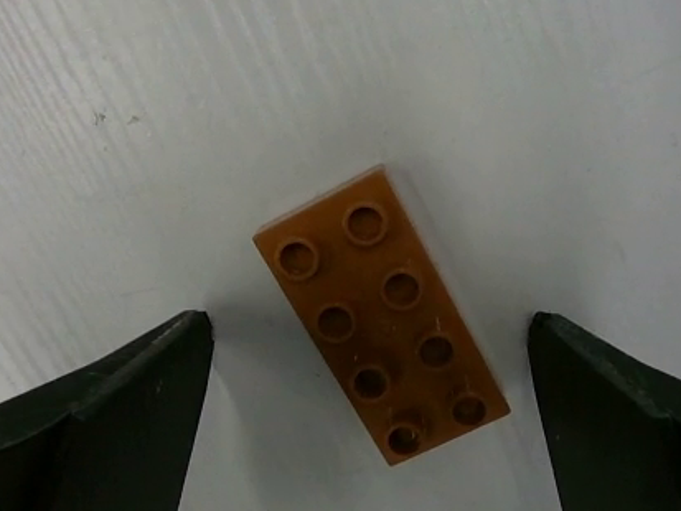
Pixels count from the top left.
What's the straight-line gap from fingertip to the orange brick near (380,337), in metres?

0.010 metres

